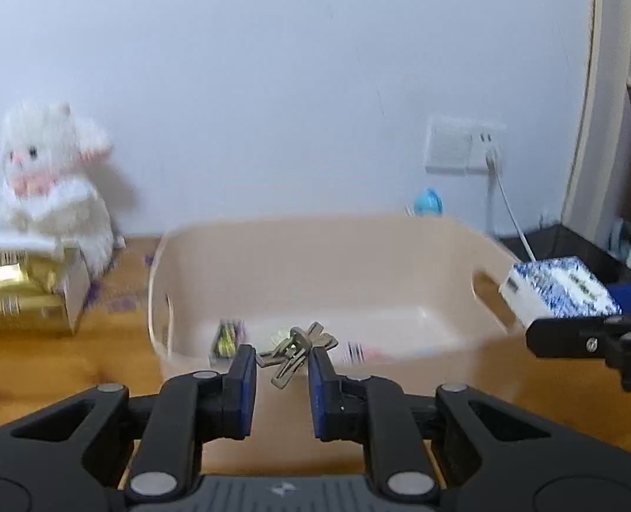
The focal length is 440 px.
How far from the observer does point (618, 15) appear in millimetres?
681

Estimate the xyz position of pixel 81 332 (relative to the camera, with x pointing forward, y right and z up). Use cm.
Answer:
(41.7, -24.9, -8.3)

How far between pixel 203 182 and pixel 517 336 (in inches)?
19.60

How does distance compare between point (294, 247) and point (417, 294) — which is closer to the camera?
point (294, 247)

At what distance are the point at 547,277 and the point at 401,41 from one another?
1.781 ft

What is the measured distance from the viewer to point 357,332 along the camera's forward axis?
451 mm

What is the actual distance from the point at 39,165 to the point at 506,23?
764mm

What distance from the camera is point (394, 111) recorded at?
0.67 metres

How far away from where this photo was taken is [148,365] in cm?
38.7

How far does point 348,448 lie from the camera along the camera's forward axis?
0.28 metres

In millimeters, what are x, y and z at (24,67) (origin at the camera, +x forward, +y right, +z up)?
(467, -397, 262)

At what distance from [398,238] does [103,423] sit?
1.298ft

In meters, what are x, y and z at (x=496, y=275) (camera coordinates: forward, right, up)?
(0.386, 0.170, -0.019)

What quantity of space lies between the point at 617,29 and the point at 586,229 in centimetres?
48.4

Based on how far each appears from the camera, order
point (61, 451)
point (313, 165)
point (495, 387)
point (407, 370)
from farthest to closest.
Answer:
1. point (313, 165)
2. point (495, 387)
3. point (407, 370)
4. point (61, 451)

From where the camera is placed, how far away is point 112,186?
588 mm

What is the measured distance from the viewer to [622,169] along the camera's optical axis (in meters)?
0.85

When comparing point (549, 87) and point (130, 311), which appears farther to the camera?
point (549, 87)

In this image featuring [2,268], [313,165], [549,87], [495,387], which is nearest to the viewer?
[495,387]

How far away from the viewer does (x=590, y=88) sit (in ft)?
2.47

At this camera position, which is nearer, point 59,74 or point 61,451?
point 61,451

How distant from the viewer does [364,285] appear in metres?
0.46

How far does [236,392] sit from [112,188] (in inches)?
22.59
